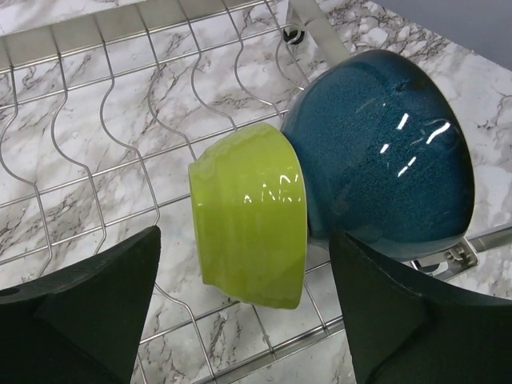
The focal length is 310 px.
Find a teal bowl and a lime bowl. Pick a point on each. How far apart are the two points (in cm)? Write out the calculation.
Teal bowl: pixel (384, 152), depth: about 13.2 cm
Lime bowl: pixel (248, 216), depth: about 14.1 cm
Offset across the image: about 6.4 cm
Depth offset = 14.1 - 13.2 = 0.9 cm
Straight-line distance = sqrt(offset across the image^2 + depth offset^2) = sqrt(6.4^2 + 0.9^2) = 6.5 cm
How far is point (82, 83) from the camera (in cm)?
31.4
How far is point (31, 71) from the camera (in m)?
0.317
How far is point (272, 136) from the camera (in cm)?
15.9
